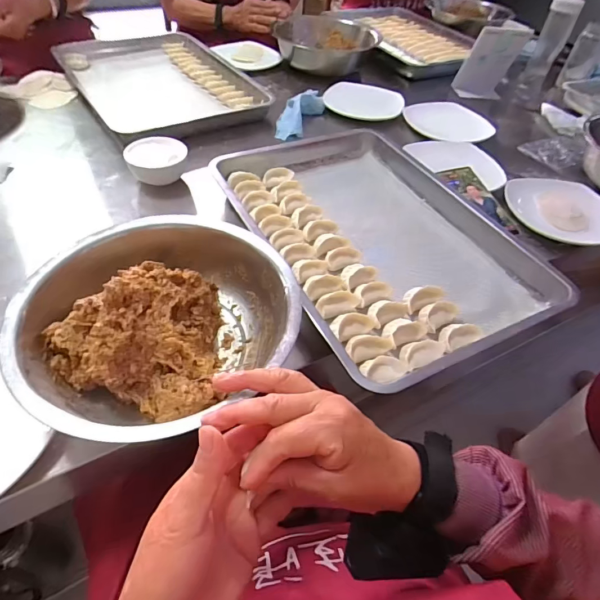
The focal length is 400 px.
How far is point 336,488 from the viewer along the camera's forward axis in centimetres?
24.4

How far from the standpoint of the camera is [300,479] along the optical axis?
0.25 m

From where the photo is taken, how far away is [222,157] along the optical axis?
648mm

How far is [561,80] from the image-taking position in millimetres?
927

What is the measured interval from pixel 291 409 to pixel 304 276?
11.48 inches

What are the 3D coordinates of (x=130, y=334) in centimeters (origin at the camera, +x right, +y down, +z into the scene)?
(-16.3, 3.3, 38.9)

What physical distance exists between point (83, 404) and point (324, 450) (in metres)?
0.28

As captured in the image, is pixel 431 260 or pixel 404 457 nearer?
pixel 404 457

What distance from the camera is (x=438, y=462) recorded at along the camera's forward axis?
0.27 meters

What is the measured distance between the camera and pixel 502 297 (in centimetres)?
52.6

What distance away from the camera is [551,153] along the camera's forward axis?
2.452 feet

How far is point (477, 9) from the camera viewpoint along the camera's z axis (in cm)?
108.6

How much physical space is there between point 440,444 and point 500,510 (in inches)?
2.05

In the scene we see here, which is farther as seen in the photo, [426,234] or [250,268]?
[426,234]

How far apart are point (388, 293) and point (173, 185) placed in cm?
41.7

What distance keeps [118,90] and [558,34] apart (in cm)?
100.6

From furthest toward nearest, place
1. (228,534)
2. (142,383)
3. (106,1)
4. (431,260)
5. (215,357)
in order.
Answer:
(106,1)
(431,260)
(215,357)
(142,383)
(228,534)

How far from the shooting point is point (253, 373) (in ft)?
0.91

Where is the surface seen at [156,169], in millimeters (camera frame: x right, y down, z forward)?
(-229, -208, 643)

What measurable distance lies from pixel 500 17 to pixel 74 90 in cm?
106.5

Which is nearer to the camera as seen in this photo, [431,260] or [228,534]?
[228,534]

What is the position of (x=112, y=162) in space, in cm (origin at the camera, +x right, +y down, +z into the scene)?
(-32.0, -23.4, 68.5)

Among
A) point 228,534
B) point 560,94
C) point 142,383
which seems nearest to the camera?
point 228,534
